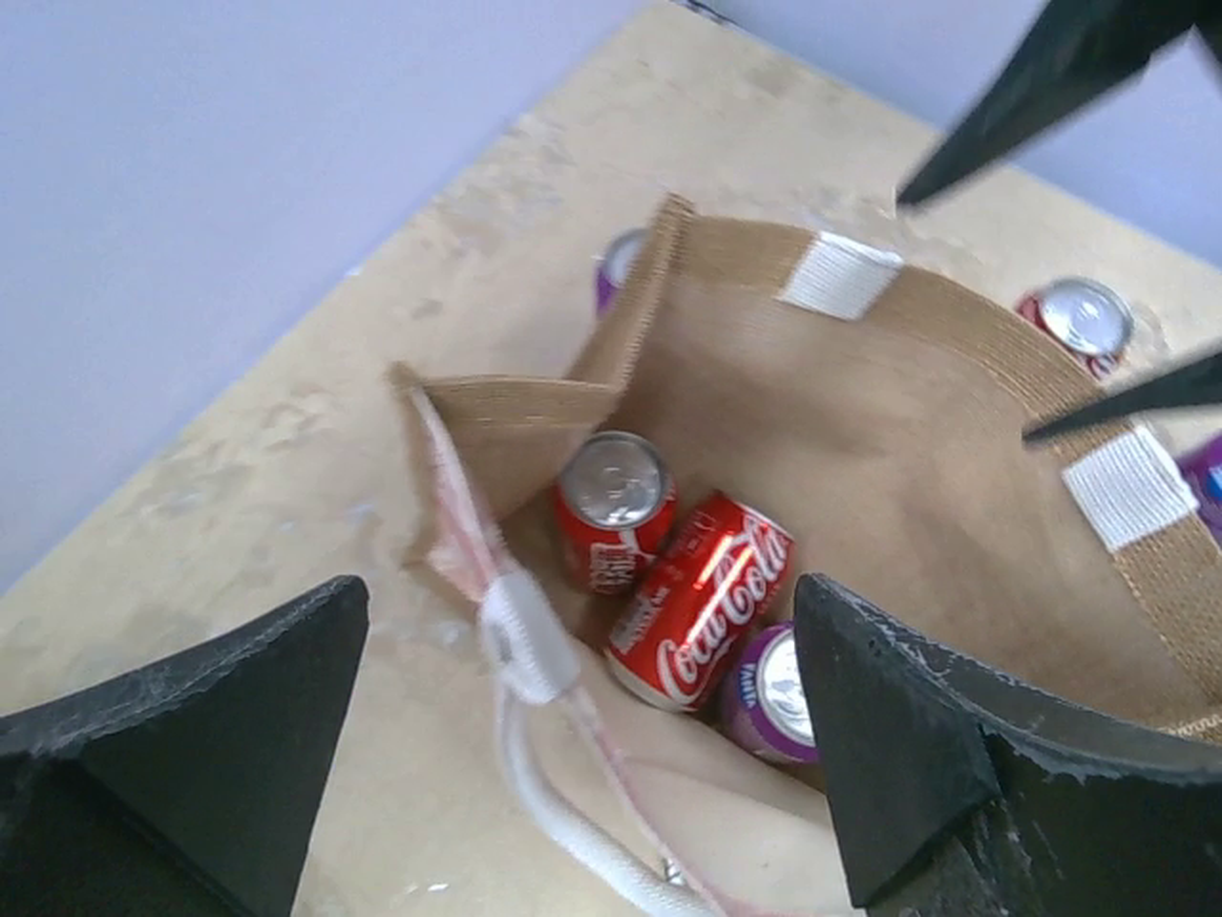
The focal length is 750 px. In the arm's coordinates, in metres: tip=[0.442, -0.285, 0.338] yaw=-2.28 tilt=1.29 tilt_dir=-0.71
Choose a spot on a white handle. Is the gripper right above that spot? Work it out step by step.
White handle: pixel (526, 640)
Going straight down, the gripper lands at: (591, 671)
Offset right in the picture: about -0.018 m
Offset up in the picture: about 0.006 m
Picture right, in the arm's axes = (cos(yaw), sin(yaw)) = (cos(-2.28), sin(-2.28)) = (-0.651, -0.759)
Picture up, in the arm's axes = (-sin(yaw), cos(yaw)) = (0.759, -0.651)
Move = offset right * picture right + offset up * picture up = -0.018 * (-0.651, -0.759) + 0.006 * (0.759, -0.651) = (0.016, 0.010) m
New position = tip + move = (0.442, -0.285) + (0.016, 0.010) = (0.458, -0.275) m
Distance to move = sqrt(0.016^2 + 0.010^2) = 0.019 m
Lined up (within 0.02 m)? 0.019 < 0.02, so yes
